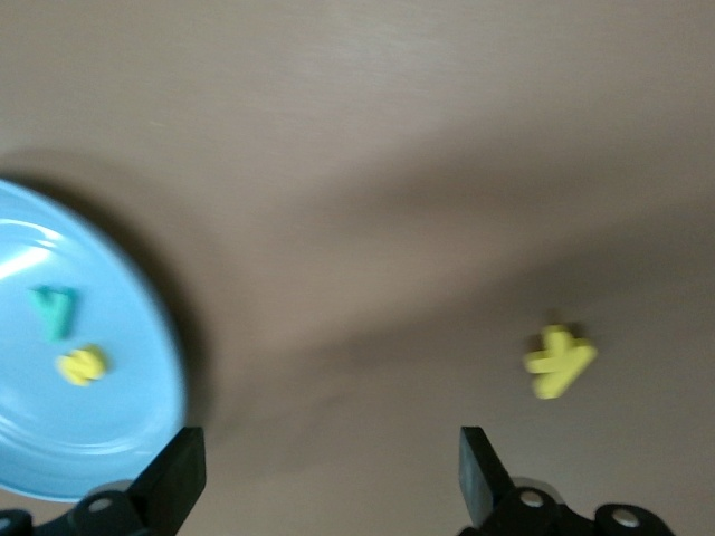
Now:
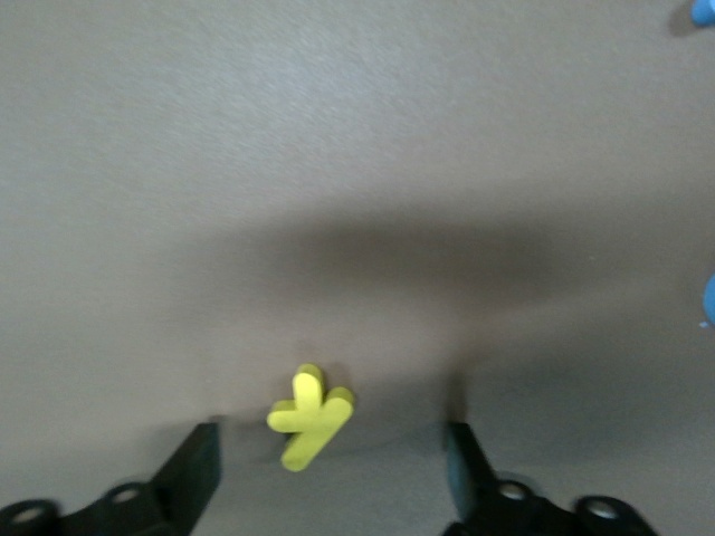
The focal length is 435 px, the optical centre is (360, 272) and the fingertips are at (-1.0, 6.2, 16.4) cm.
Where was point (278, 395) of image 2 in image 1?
[529, 348]
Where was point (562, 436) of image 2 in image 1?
out of view
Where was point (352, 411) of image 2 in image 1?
[596, 354]
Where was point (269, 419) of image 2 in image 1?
[524, 365]
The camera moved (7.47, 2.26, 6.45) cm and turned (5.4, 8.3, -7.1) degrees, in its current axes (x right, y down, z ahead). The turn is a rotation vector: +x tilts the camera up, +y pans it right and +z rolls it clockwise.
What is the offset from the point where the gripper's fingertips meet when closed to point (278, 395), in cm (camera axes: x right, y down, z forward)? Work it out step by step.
Match in image 1: (529, 348)
Lens distortion: small
With the camera's turn undone = (529, 348) rotated by (-5.4, -8.3, 7.1) degrees = (450, 403)
Shift in x = 450 − 278 = 172 px
Pixels from centre = 450 − 360 = 90 px
Depth = (focal length × move right − pixels from centre × move ahead) / shift = (435 × 7.47 − 90 × 6.45) / 172 = (3249.45 − 580.5) / 172 = 2668.95 / 172 = 15.5 cm
Right of the camera = (x − centre x) × depth / focal length = (278 − 360) × 15.5 / 435 = -2.9 cm
Down from the camera = (y − centre y) × depth / focal length = (395 − 272) × 15.5 / 435 = 4.4 cm
From the fingertips = (right, down, depth) − fingertips = (-2.9, 4.4, 15.5) − (-1.0, 6.2, 16.4) = (-1.9, -1.8, -0.9) cm
If I closed now, would that point be between the fingertips? no
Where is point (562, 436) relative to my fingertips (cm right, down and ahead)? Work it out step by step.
Match in image 1: out of view, so can't triangulate
Depth by eye ≈ 14.9 cm
Right of the camera = (x − centre x) × depth / focal length = (562 − 360) × 14.9 / 435 = 6.9 cm
Down from the camera = (y − centre y) × depth / focal length = (436 − 272) × 14.9 / 435 = 5.6 cm
From the fingertips = (right, down, depth) − fingertips = (6.9, 5.6, 14.9) − (-1.0, 6.2, 16.4) = (7.9, -0.6, -1.5) cm
If I closed now, would that point be between the fingertips? no
